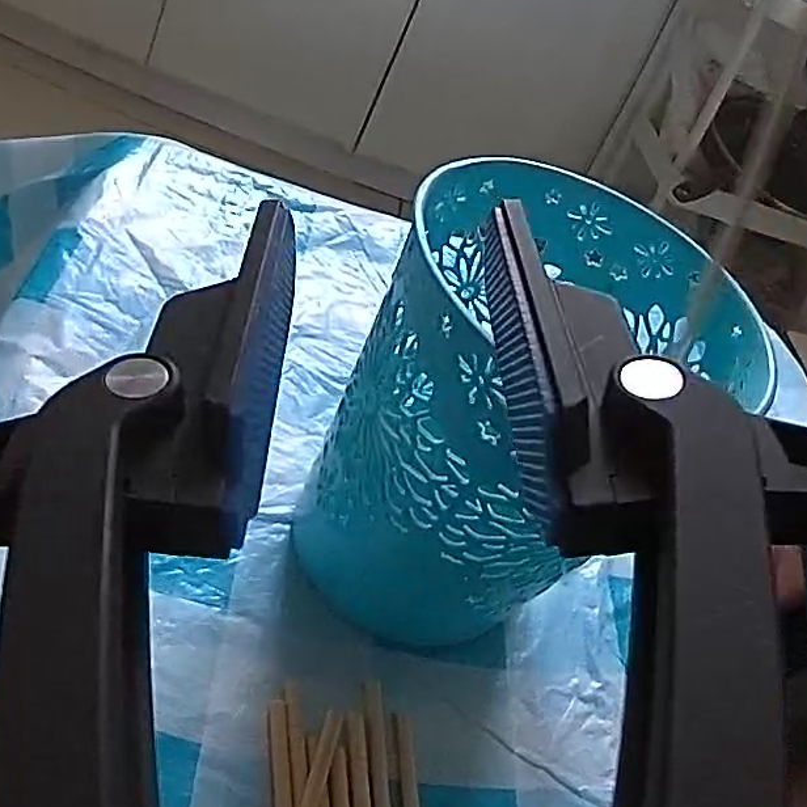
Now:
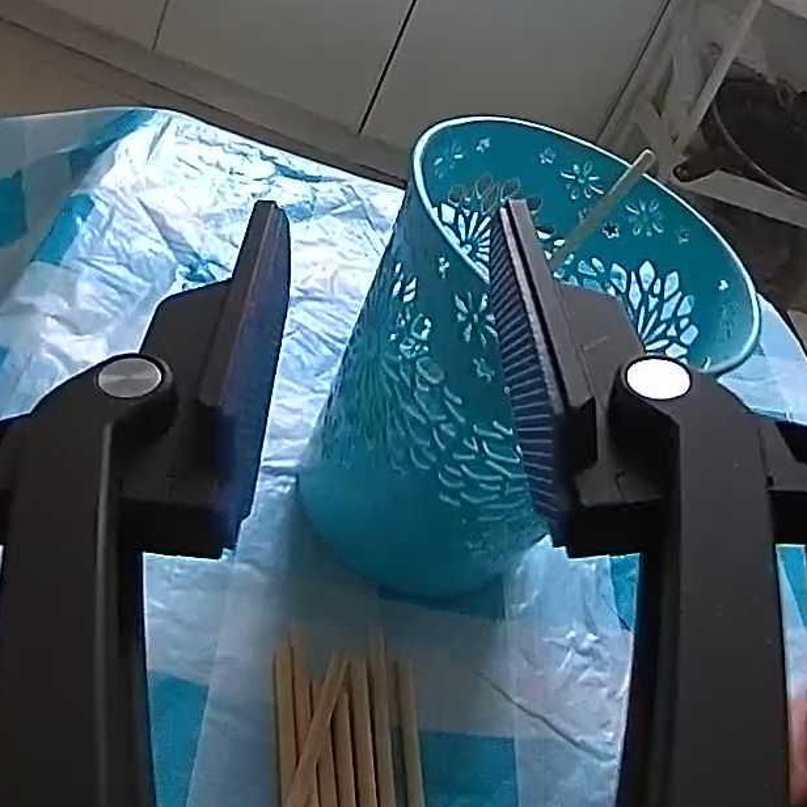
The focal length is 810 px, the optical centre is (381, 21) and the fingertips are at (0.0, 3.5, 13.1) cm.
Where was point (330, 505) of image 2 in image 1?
[326, 557]
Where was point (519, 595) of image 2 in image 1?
[520, 643]
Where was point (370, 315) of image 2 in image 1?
[368, 367]
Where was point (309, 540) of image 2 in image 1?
[304, 591]
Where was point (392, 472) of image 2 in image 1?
[391, 528]
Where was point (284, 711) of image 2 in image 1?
[279, 768]
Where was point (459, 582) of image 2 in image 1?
[458, 632]
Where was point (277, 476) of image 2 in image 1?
[271, 523]
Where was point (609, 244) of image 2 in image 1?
[618, 285]
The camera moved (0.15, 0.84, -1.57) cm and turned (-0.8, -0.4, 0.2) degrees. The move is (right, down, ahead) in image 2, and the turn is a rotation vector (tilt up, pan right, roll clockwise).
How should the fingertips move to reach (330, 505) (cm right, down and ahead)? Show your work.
Match in image 1: (326, 557)
Lens distortion: too large to triangulate
Estimated depth ≈ 25.9 cm
Right of the camera ≈ -1.9 cm
Down from the camera ≈ 17.8 cm
From the fingertips = (right, down, depth) - fingertips = (-1.9, 17.8, 25.9) - (0.0, 3.5, 13.1) = (-1.9, 14.3, 12.8) cm
Is that point where the fingertips would close? no
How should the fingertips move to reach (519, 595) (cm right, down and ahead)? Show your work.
Match in image 1: (520, 643)
Lens distortion: too large to triangulate
Estimated depth ≈ 26.4 cm
Right of the camera ≈ 5.6 cm
Down from the camera ≈ 23.3 cm
From the fingertips = (right, down, depth) - fingertips = (5.6, 23.3, 26.4) - (0.0, 3.5, 13.1) = (5.6, 19.8, 13.3) cm
Is that point where the fingertips would close? no
